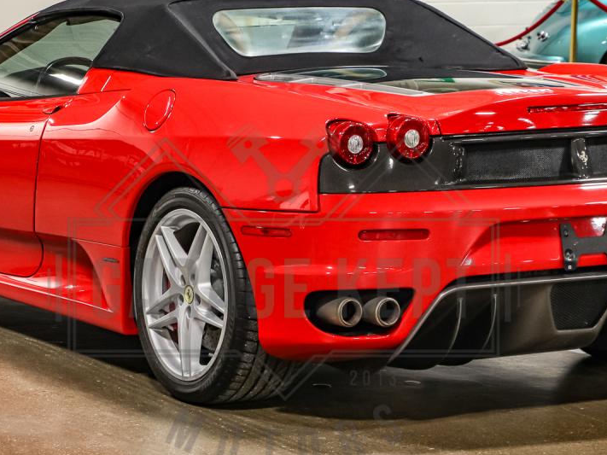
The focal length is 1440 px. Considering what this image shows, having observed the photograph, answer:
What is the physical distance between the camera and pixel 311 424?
13.2ft

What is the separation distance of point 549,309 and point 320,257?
64 centimetres

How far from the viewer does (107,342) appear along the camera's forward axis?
198 inches

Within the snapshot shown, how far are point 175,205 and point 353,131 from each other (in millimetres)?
671

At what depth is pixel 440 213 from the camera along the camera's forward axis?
3724mm

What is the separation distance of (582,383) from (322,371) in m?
0.81

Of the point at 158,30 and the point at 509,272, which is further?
the point at 158,30

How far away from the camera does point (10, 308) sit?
222 inches

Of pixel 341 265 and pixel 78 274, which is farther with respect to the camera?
pixel 78 274

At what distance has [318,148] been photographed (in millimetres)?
3739

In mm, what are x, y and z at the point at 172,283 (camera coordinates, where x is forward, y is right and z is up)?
(4193, -383, -164)

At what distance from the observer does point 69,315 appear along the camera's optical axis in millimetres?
4684

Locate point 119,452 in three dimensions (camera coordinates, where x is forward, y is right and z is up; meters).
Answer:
(3.76, -0.48, -0.58)

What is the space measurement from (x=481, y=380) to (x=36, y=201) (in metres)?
1.53

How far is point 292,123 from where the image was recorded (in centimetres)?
382

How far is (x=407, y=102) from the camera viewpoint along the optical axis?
12.7ft

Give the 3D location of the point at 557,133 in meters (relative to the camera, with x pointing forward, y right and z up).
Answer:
(3.90, 0.69, 0.25)

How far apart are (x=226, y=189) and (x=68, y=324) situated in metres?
1.63

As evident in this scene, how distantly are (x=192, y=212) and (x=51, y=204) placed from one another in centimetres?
73

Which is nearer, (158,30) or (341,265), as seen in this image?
(341,265)

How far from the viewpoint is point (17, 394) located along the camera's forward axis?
14.2 feet
